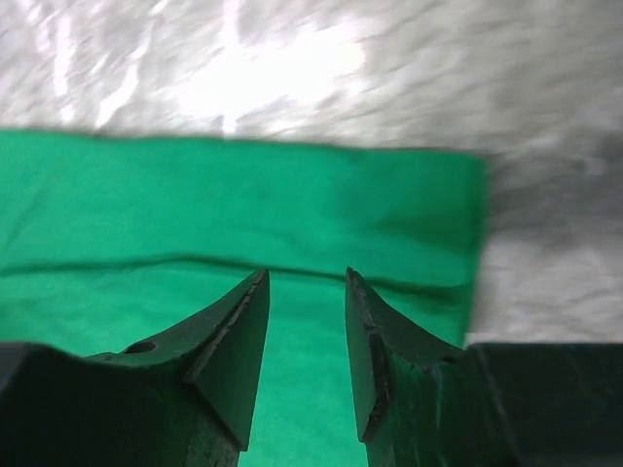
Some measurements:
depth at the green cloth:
238 mm
